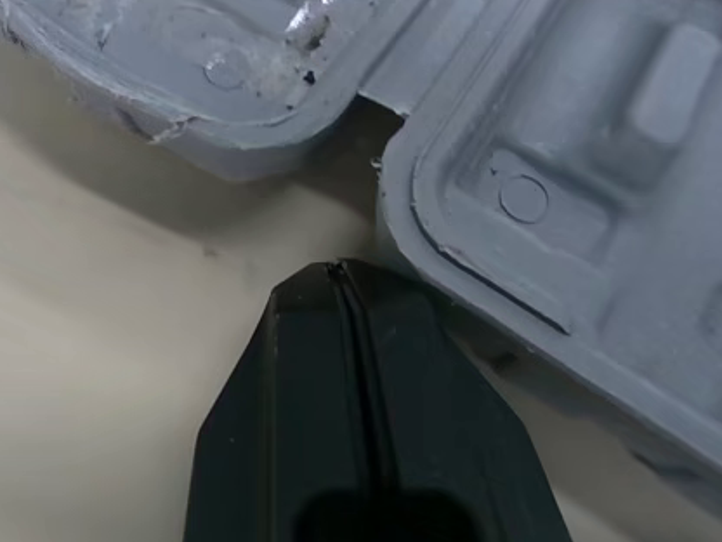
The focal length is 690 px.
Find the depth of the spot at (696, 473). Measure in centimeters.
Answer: It's 8.5 centimeters away.
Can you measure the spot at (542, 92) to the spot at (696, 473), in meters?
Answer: About 0.058 meters, straight-line.
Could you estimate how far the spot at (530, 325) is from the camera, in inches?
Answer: Maybe 3.2 inches.
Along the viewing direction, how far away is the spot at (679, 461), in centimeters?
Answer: The spot at (679, 461) sits about 8.5 centimeters away.
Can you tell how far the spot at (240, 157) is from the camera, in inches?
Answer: 3.4 inches.
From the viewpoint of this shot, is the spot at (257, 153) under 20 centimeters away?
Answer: yep
